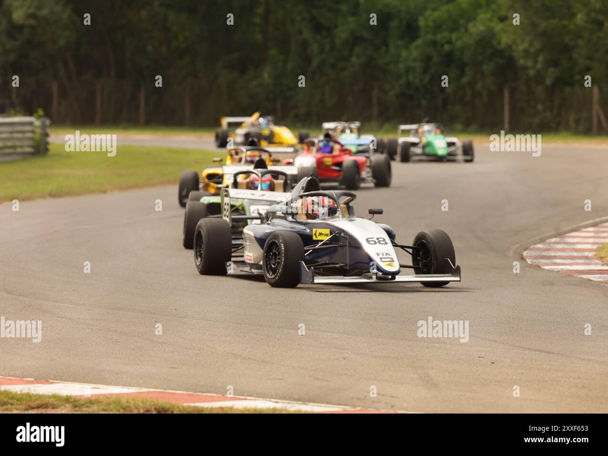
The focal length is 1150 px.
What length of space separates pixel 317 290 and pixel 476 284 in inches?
81.9

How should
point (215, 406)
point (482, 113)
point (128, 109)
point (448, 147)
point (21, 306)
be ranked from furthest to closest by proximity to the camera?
point (128, 109) > point (482, 113) > point (448, 147) > point (21, 306) > point (215, 406)

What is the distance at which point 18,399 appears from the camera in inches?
303

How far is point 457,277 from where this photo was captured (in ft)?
44.2

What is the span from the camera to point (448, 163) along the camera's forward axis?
34694 millimetres

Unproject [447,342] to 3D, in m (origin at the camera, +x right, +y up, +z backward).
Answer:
(1.28, -1.01, -10.19)

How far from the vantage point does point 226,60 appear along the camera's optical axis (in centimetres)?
6612

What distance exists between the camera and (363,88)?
2324 inches

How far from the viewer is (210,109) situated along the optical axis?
64617mm

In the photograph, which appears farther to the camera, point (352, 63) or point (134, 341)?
point (352, 63)

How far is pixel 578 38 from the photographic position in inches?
1977

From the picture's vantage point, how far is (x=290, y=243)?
1323cm

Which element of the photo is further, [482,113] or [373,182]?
[482,113]

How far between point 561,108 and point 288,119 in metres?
16.8

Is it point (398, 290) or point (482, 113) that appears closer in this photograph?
point (398, 290)

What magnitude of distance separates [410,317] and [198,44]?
56911mm

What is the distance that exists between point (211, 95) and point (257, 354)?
184ft

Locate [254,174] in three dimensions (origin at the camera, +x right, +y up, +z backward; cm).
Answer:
(-87, 94, -2020)

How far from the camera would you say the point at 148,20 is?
221ft

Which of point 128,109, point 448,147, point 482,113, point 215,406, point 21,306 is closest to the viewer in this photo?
point 215,406

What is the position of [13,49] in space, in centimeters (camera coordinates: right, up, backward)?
(-1673, 1027, -6591)

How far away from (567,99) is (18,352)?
42902mm

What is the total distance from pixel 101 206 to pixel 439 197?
286 inches
